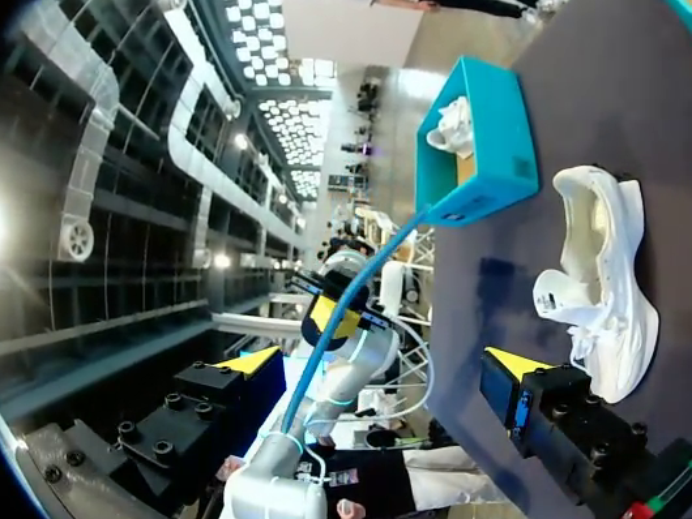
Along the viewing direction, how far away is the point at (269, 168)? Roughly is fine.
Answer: Approximately 26 feet.
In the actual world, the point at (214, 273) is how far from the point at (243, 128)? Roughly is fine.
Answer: Approximately 13 feet.
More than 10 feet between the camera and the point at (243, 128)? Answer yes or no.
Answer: Yes.
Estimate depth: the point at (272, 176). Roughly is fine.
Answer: Approximately 26 feet.
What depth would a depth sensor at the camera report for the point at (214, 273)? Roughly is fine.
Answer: Approximately 23 feet.
